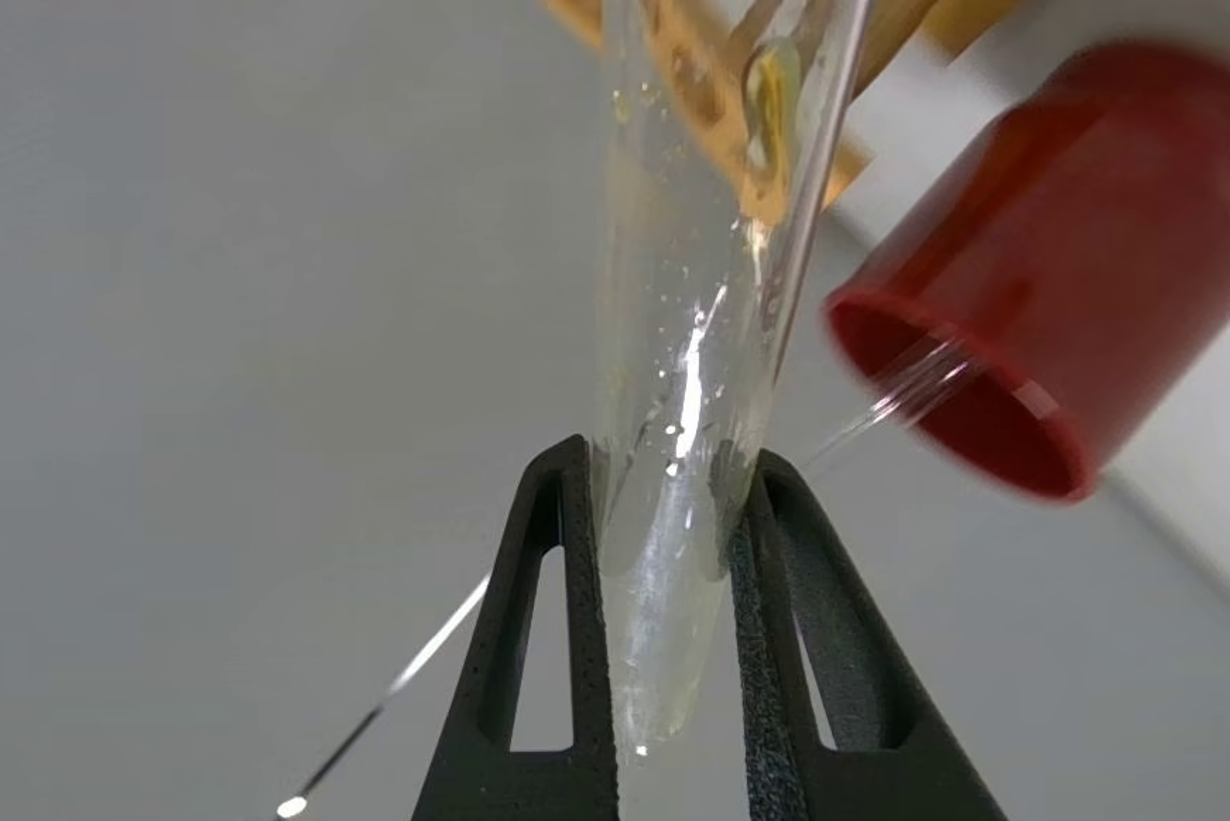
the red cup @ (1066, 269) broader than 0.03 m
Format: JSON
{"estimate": true}
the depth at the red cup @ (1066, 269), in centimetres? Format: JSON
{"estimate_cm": 19.8}
